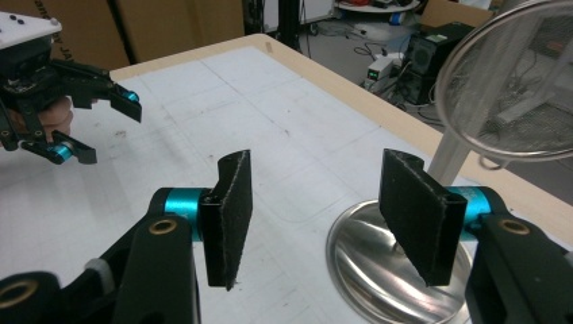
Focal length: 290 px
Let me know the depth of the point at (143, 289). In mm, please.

48 mm.

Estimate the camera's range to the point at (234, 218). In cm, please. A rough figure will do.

8 cm from the camera.

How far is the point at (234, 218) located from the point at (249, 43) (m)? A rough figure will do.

The distance is about 0.74 m.

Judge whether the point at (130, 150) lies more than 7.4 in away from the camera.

yes

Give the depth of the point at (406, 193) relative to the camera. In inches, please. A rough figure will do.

I'd say 3 in.

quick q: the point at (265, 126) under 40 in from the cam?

yes

